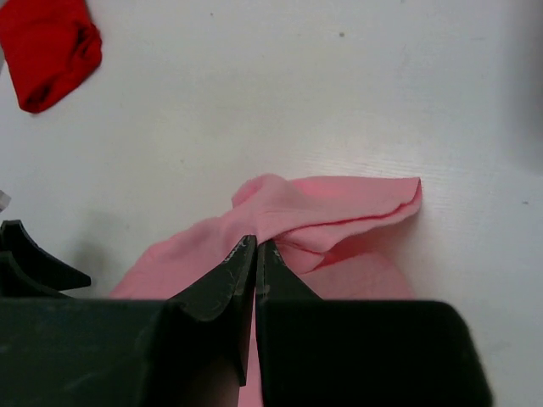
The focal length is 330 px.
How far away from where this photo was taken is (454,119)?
32.8 centimetres

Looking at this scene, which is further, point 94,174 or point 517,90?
point 94,174

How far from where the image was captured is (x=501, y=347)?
0.278 m

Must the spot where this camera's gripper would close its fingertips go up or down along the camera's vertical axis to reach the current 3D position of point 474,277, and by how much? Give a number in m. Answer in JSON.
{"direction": "down", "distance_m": 0.045}

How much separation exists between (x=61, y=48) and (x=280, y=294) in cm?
67.3

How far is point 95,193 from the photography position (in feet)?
1.660

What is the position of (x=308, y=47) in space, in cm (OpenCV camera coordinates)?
(4.5, -20.0, 40.9)

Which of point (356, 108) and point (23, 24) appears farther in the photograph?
point (23, 24)

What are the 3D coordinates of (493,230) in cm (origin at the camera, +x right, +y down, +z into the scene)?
(20.0, 1.9, 29.7)

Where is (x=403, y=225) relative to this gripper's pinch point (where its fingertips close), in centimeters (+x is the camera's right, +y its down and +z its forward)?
(13.6, 0.0, 17.8)

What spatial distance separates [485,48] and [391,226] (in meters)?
0.202

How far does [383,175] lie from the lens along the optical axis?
34.4 cm

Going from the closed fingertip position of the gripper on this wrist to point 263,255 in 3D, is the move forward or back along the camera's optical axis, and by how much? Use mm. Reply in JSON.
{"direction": "back", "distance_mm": 33}

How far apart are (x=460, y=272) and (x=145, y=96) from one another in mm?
477

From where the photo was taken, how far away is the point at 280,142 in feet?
1.308

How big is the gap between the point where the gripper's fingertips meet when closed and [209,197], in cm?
28.4

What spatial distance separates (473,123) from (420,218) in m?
0.106

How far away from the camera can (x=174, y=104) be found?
1.568 feet

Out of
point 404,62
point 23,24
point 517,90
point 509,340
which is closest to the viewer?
point 509,340

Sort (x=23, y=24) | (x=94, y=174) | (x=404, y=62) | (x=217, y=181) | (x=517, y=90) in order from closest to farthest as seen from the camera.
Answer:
(x=517, y=90)
(x=404, y=62)
(x=217, y=181)
(x=94, y=174)
(x=23, y=24)

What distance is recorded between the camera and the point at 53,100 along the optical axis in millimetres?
585

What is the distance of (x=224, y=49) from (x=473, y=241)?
0.390 meters

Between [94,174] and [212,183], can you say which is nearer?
[212,183]

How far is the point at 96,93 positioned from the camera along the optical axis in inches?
21.72

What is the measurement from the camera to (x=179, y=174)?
1.476 feet

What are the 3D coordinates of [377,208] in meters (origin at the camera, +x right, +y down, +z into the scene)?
(0.095, 0.000, 0.300)

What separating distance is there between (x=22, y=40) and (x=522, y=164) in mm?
802
